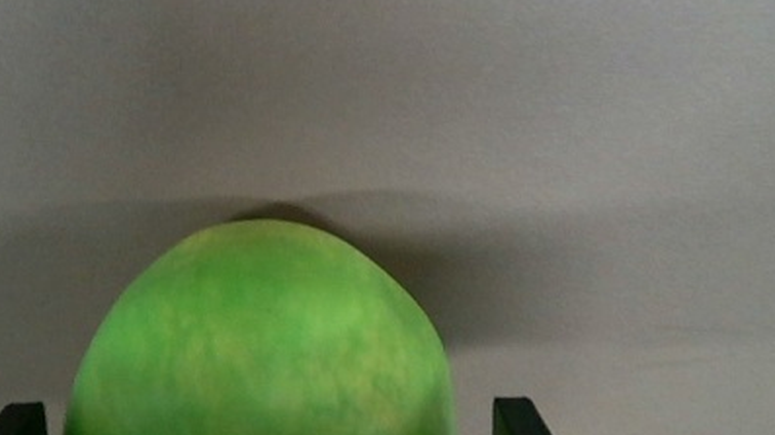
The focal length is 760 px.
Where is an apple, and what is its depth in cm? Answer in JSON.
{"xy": [262, 420], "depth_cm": 12.3}
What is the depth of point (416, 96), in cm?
16.3
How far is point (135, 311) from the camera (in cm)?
14.0
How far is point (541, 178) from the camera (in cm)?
17.0
